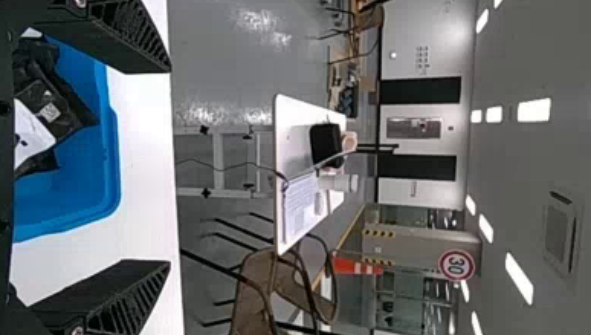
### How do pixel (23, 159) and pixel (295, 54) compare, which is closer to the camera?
Pixel (23, 159).

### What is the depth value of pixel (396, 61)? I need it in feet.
29.0 ft.

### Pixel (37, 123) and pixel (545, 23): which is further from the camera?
Pixel (545, 23).

